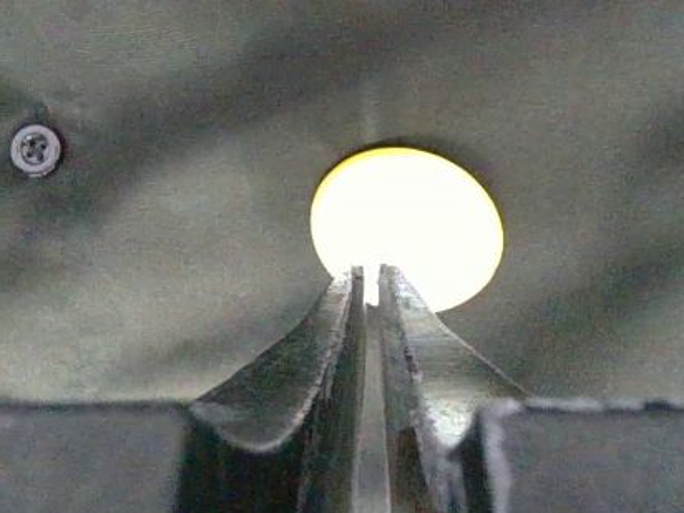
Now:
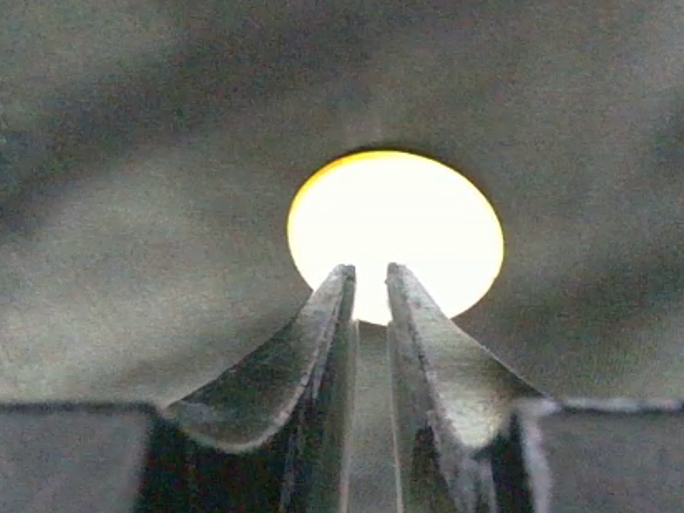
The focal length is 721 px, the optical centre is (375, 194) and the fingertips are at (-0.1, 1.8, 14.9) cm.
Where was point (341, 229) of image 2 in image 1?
[357, 223]
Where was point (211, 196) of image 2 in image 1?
[248, 190]
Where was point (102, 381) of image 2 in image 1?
[151, 355]
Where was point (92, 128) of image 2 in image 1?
[150, 128]
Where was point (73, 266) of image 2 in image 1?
[131, 249]
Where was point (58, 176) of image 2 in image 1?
[121, 170]
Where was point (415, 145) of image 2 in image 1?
[426, 141]
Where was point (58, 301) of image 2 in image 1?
[117, 280]
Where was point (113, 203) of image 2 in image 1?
[166, 194]
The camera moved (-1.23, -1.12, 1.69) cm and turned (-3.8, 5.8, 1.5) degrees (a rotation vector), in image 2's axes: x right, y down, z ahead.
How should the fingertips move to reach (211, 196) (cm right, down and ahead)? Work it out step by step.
In image 1: (248, 190)
Lens distortion: small
With the camera's turn undone = (248, 190) rotated by (3.8, -5.8, -1.5) degrees = (170, 146)
Disparity in y = 146 - 196 = -50 px
Pixels from centre = 146 - 194 = -48 px
Depth = (focal length * move down - pixels from centre * move ahead) / disparity = (721 * (-1.12) - (-48) * 1.69) / (-50) = (-807.52 - (-81.12)) / (-50) = -726.4 / (-50) = 14.5 cm
Right of the camera = (x - centre x) * depth / focal length = (211 - 375) * 14.5 / 721 = -3.3 cm
Down from the camera = (y - centre y) * depth / focal length = (196 - 194) * 14.5 / 721 = 0.0 cm
Offset = (right, down, depth) - fingertips = (-3.3, 0.0, 14.5) - (-0.1, 1.8, 14.9) = (-3.2, -1.8, -0.4) cm
Between the fingers? maybe
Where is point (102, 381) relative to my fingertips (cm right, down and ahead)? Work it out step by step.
In image 1: (151, 355)
Lens distortion: small
With the camera's turn undone = (151, 355) rotated by (3.8, -5.8, -1.5) degrees = (75, 317)
Disparity in y = 317 - 381 = -64 px
Pixels from centre = 317 - 194 = 123 px
Depth = (focal length * move down - pixels from centre * move ahead) / disparity = (721 * (-1.12) - 123 * 1.69) / (-64) = (-807.52 - 207.87) / (-64) = -1015.39 / (-64) = 15.9 cm
Right of the camera = (x - centre x) * depth / focal length = (102 - 375) * 15.9 / 721 = -6.0 cm
Down from the camera = (y - centre y) * depth / focal length = (381 - 194) * 15.9 / 721 = 4.1 cm
Offset = (right, down, depth) - fingertips = (-6.0, 4.1, 15.9) - (-0.1, 1.8, 14.9) = (-5.9, 2.3, 1.0) cm
Between the fingers? no
